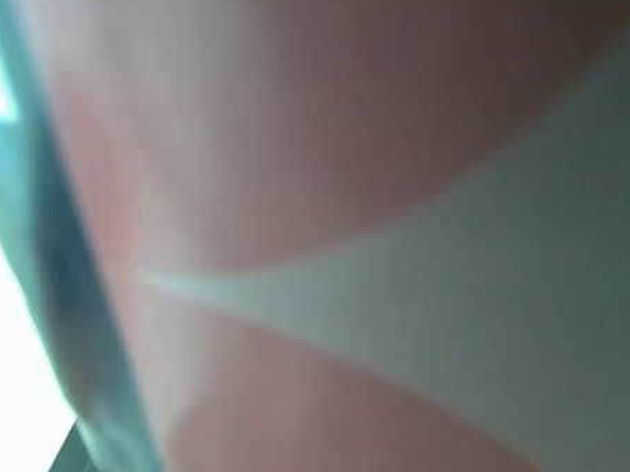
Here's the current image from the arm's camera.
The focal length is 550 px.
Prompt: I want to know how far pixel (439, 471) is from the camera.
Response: Pixel (439, 471) sits about 56mm away.

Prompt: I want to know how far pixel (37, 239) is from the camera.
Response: Pixel (37, 239) sits about 63mm away.

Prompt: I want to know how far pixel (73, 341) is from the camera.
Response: Pixel (73, 341) sits about 62mm away.

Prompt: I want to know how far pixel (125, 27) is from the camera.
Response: Pixel (125, 27) sits about 49mm away.

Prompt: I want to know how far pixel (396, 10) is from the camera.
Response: Pixel (396, 10) sits about 42mm away.

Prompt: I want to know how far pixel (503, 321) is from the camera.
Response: Pixel (503, 321) sits about 51mm away.

